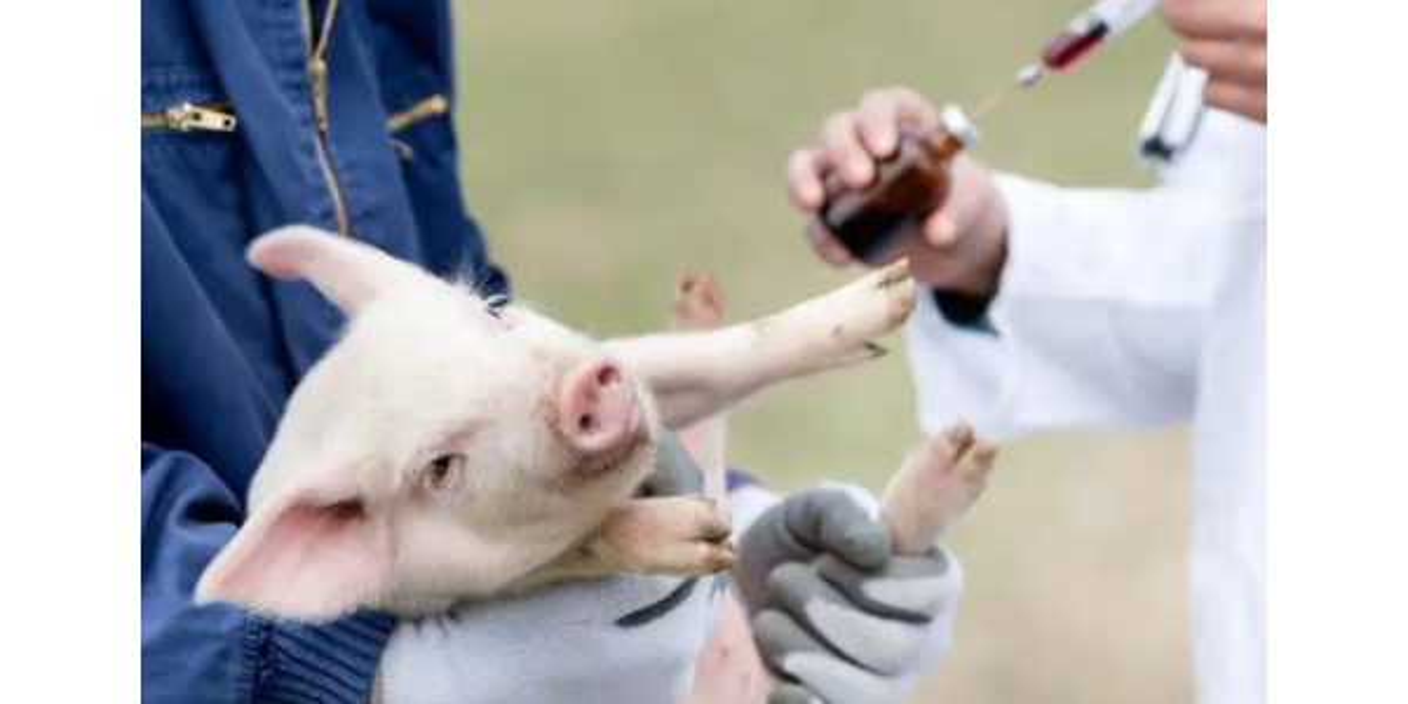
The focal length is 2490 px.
Operator: Tell me the width of the piglet at pixel (493, 437) in the real world.
a. 52.3 centimeters b. 12.0 centimeters c. 5.8 centimeters d. 25.1 centimeters
Robot: b.
Operator: Guess how far the piglet at pixel (493, 437) is from the lens.
a. 140.6 centimeters b. 94.6 centimeters
Robot: b.
Operator: how long is the brown glass bottle at pixel (897, 188) actually, not in the image
a. 4.9 centimeters b. 2.7 centimeters c. 8.9 centimeters
Robot: c.
Operator: If you stretched a string from the piglet at pixel (493, 437) straight to the brown glass bottle at pixel (897, 188), how long would it be?
a. 73.2 centimeters b. 38.0 centimeters
Robot: b.
